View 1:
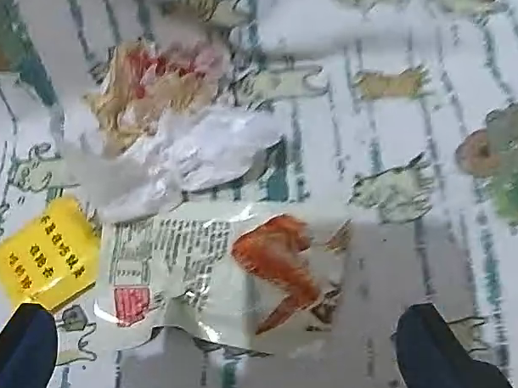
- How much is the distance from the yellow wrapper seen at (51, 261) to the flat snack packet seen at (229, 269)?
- 3.6 inches
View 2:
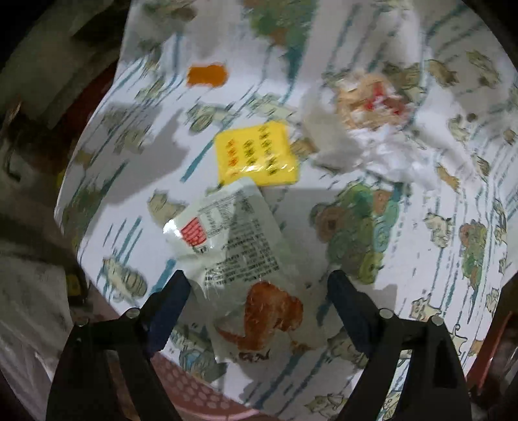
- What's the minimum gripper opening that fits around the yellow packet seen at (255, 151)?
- 2.2 inches
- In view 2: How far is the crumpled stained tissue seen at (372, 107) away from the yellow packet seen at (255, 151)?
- 3.5 inches
